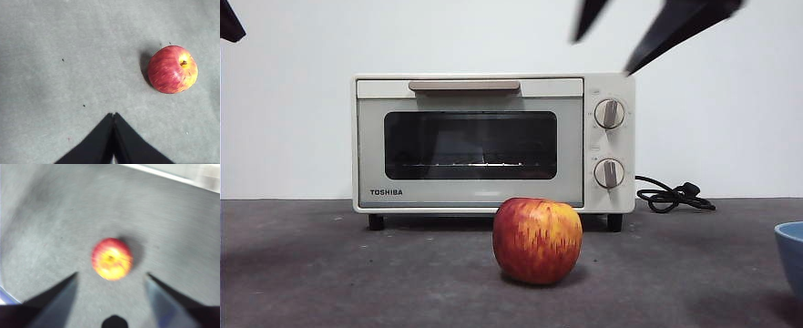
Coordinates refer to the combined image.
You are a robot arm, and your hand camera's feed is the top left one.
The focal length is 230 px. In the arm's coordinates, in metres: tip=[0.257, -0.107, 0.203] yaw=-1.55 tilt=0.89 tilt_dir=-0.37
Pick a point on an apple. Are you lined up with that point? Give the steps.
Apple: at (172, 69)
Going straight down, the gripper lands at: (46, 160)
Gap right in the image ≈ 0.161 m
Gap up in the image ≈ 0.131 m
Image right, in the arm's axes = (cos(yaw), sin(yaw)) = (cos(-1.55), sin(-1.55)) = (0.021, -1.000)
Image up, in the arm's axes = (-sin(yaw), cos(yaw)) = (1.000, 0.021)
Move = gap right × image right + gap up × image up = 0.161 × (0.021, -1.000) + 0.131 × (1.000, 0.021) = (0.134, -0.158) m
Goal = tip + move = (0.257, -0.107) + (0.134, -0.158) = (0.391, -0.265) m
Distance to move = √(0.134² + (-0.158)²) = 0.207 m
Lined up (within 0.02 m)? 0.207 ≥ 0.02, so no
